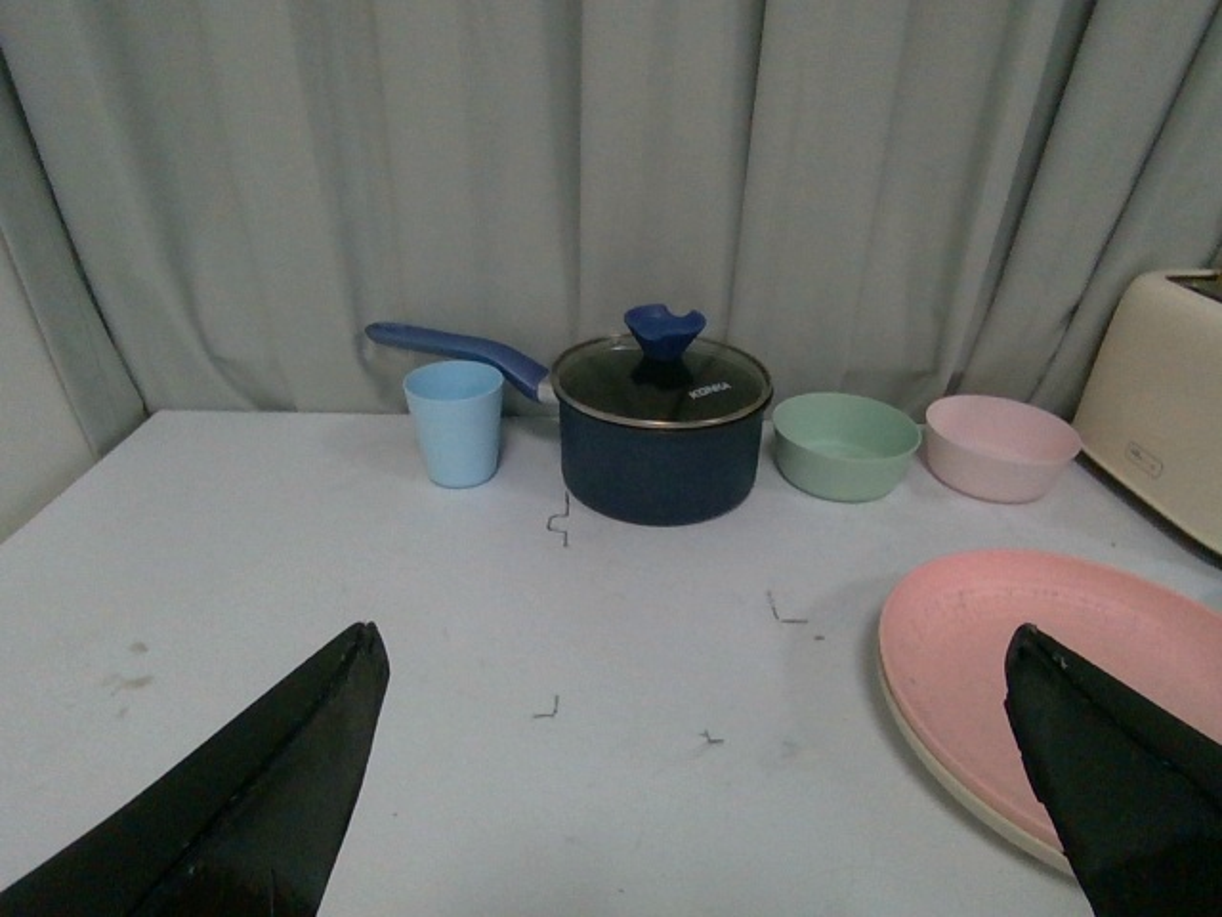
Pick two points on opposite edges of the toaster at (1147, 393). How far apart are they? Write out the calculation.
Real size ≈ 18.6 cm
Edges: (1147, 274), (1147, 503)
Size in the image = 503 - 274 = 229 px
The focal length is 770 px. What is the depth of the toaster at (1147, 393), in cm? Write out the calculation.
Depth = focal length * real size / size in the image = 770 * 18.6 / 229 = 62.5 cm
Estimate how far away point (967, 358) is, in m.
0.688
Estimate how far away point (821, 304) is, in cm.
64.2
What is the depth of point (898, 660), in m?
0.425
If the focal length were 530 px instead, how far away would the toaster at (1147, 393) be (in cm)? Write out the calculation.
Depth = focal length * real size / size in the image = 530 * 18.6 / 229 = 43.0 cm
